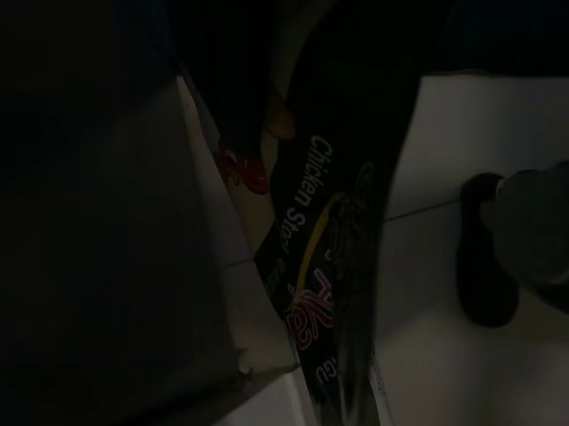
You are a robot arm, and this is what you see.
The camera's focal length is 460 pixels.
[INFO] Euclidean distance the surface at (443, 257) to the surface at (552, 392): 21 cm
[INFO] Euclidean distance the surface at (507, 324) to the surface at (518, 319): 2 cm
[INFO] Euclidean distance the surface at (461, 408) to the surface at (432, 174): 29 cm
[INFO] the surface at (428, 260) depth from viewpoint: 60 cm
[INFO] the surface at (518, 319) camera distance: 59 cm
